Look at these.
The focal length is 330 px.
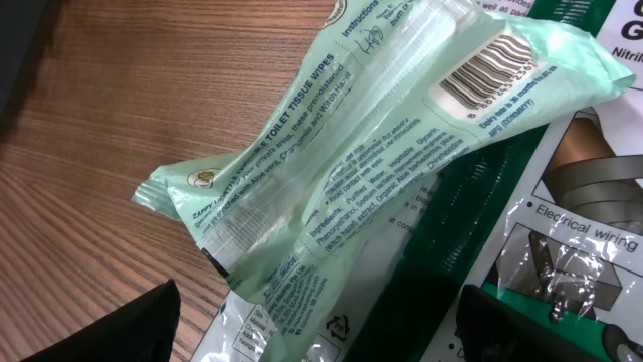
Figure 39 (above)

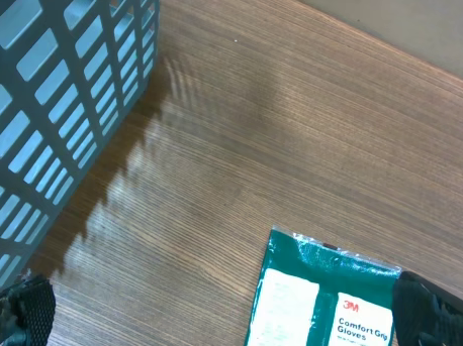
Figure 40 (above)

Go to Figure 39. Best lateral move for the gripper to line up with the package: right.
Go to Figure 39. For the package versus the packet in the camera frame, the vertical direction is down.
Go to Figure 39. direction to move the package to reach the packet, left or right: left
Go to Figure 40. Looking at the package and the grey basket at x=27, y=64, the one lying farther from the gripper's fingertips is the package.
